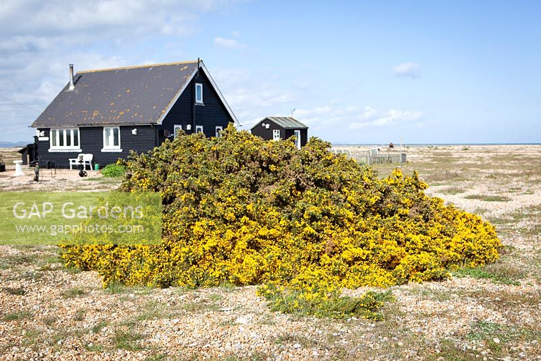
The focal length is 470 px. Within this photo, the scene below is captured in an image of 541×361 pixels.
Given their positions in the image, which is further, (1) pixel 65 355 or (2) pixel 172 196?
(2) pixel 172 196

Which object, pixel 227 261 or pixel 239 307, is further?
pixel 227 261

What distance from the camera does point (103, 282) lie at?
8.60m

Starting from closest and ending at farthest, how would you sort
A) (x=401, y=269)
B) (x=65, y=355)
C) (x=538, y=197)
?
(x=65, y=355) → (x=401, y=269) → (x=538, y=197)

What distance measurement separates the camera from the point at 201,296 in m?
8.02

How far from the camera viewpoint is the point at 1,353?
579 centimetres

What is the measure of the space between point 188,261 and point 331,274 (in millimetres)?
2663

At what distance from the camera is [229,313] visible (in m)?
7.18

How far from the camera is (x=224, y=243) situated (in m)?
9.01

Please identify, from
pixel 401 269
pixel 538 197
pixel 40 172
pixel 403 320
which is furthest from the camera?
pixel 40 172

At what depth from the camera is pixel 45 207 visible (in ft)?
56.1

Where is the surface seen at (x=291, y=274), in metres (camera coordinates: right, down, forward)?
(0.39, 1.72, 8.66)

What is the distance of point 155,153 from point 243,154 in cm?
210

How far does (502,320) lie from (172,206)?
6.37 meters

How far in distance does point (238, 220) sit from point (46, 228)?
716cm

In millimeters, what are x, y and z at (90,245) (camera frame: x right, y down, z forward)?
(-3610, 1312, 9484)

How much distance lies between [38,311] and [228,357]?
3.38 meters

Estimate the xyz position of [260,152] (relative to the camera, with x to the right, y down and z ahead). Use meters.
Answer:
(-0.24, -0.63, 10.66)

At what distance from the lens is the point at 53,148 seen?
36469 mm

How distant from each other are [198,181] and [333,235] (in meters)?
2.95

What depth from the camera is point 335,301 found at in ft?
24.2

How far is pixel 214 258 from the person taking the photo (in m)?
8.92

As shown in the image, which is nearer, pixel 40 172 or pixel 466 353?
pixel 466 353
